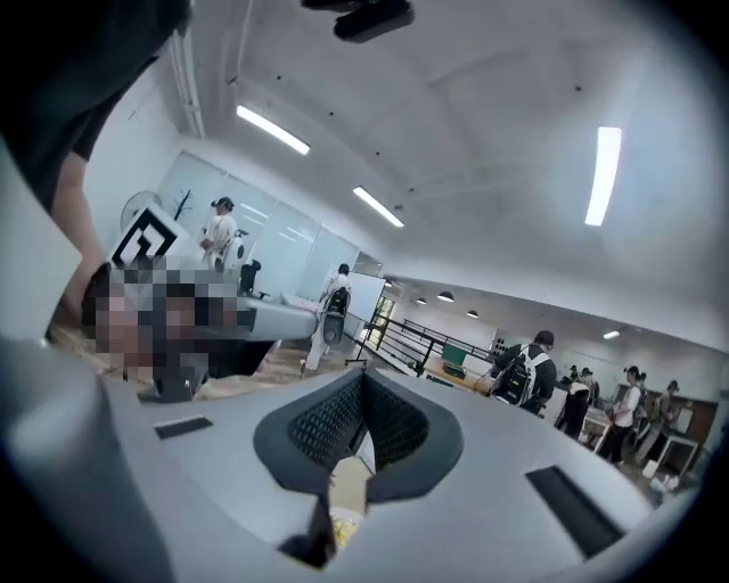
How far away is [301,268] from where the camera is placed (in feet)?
12.205

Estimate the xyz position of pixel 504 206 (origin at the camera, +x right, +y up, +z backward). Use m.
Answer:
(2.609, 1.519, -2.568)

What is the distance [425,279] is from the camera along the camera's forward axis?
3999 millimetres

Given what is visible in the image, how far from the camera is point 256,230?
10.052 ft

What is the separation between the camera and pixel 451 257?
3.680 metres

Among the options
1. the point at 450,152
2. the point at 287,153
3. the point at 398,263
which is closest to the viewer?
the point at 450,152

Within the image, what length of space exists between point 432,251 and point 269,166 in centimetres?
417.7

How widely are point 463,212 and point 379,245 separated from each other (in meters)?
2.301

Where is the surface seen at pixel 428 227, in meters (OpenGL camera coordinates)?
(1.715, 1.625, -4.381)

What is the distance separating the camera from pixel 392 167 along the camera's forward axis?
296.7 cm

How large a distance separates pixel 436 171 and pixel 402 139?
842 millimetres

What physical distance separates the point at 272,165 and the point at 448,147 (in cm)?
334.4

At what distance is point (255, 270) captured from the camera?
3.005m

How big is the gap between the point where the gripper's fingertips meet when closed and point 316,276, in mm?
4010

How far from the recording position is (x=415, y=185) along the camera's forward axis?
3192mm

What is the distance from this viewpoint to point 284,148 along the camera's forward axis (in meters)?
2.910

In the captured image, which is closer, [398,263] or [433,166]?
[433,166]

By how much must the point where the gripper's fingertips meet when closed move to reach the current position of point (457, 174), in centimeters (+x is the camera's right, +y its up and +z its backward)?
(163.3, 204.4, -242.6)

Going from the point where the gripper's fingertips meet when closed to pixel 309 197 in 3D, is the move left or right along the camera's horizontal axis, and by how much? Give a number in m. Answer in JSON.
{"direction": "left", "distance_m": 1.242}

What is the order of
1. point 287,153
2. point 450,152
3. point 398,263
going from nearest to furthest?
point 450,152
point 287,153
point 398,263

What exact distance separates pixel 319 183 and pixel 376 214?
67.08 inches

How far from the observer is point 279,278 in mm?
3486

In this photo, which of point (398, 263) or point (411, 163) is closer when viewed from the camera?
point (411, 163)

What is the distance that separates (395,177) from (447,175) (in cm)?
102.6

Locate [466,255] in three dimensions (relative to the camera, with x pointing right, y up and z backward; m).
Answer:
(2.204, 0.691, -3.432)

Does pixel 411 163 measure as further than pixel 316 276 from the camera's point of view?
No
